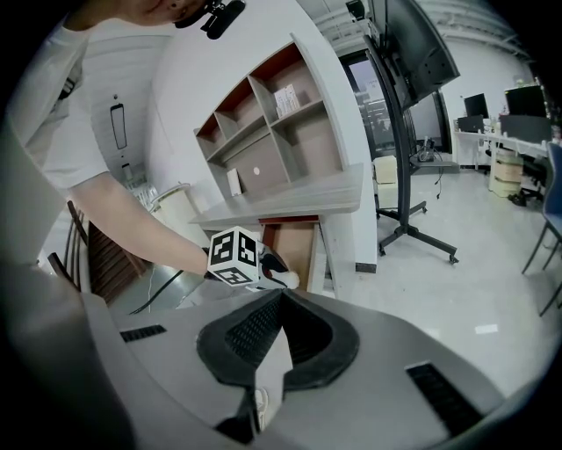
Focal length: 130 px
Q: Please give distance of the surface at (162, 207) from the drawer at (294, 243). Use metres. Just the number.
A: 1.401
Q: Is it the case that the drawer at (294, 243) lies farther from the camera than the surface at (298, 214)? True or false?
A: True
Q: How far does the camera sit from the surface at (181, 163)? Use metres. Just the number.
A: 1.370
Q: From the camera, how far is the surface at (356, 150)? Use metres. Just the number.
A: 0.490
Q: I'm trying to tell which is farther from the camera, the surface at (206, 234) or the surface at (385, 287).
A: surface at (206, 234)
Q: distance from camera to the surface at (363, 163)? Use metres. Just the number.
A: 0.495
